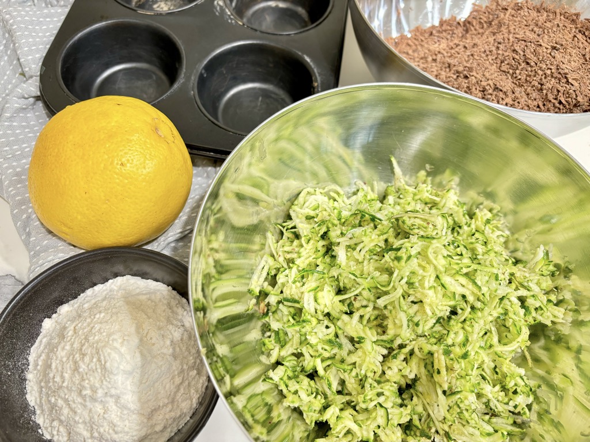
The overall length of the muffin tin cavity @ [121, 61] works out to 0.078 meters.
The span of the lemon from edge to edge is 0.076 meters.
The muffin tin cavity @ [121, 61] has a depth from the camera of 0.380 meters.
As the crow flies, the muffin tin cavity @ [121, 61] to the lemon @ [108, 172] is 0.143 meters.
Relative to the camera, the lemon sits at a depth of 0.266 meters.
